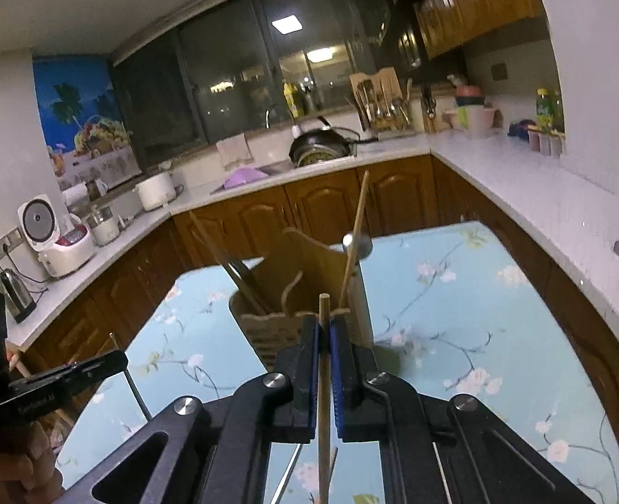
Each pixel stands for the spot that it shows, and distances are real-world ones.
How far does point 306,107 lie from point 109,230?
1.404m

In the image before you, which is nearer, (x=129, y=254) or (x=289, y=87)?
(x=129, y=254)

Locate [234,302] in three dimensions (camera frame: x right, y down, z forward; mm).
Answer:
(-89, 60, 330)

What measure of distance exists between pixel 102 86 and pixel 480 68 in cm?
281.3

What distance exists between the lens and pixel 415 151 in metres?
1.195

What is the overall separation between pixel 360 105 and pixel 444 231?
1.166m

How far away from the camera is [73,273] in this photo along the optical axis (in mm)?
1045

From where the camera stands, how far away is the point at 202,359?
44.5 centimetres

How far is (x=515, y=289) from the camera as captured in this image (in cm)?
36.7

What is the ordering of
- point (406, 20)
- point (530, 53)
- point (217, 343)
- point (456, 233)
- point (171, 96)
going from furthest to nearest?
1. point (171, 96)
2. point (406, 20)
3. point (530, 53)
4. point (456, 233)
5. point (217, 343)

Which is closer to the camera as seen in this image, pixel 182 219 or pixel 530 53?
pixel 530 53

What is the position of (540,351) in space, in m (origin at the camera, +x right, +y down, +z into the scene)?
(0.289, 0.128, 0.261)

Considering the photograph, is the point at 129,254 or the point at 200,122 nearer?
the point at 129,254

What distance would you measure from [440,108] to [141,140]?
2307mm

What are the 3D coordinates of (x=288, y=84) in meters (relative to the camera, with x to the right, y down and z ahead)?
(-0.142, -1.054, 1.608)

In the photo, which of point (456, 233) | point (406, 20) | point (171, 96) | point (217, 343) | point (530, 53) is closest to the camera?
point (217, 343)

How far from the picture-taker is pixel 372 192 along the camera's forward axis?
1322mm

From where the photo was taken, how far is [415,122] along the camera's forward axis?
151.4cm

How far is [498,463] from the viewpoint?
4.1 cm

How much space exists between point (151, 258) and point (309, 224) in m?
0.856

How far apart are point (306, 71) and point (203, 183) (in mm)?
1088

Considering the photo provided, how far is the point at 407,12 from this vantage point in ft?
4.432

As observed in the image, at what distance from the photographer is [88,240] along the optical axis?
1.140 m
